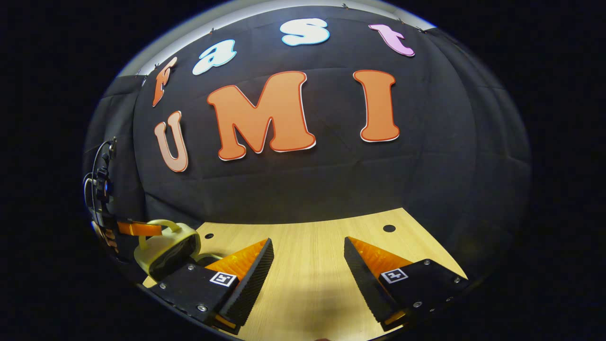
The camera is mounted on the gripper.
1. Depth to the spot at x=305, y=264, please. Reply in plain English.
The camera sees the spot at x=305, y=264 at a depth of 42.3 centimetres.
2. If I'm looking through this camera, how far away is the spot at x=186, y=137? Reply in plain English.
The spot at x=186, y=137 has a depth from the camera of 47.6 centimetres.
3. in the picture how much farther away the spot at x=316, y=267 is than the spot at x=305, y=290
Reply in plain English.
The depth of the spot at x=316, y=267 exceeds that of the spot at x=305, y=290 by 8.9 centimetres.
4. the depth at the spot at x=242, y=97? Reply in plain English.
The distance from the camera to the spot at x=242, y=97 comes out to 41.7 centimetres.
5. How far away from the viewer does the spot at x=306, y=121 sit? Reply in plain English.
Relative to the camera, the spot at x=306, y=121 sits at a depth of 45.7 centimetres.
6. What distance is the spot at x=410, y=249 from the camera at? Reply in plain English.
Looking through the camera, the spot at x=410, y=249 is about 36.3 centimetres away.
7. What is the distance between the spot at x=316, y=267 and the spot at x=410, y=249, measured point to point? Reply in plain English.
As the crow flies, the spot at x=316, y=267 to the spot at x=410, y=249 is 32.8 centimetres.
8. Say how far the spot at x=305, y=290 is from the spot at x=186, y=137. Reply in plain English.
The real-world distance between the spot at x=305, y=290 and the spot at x=186, y=137 is approximately 75.5 centimetres.
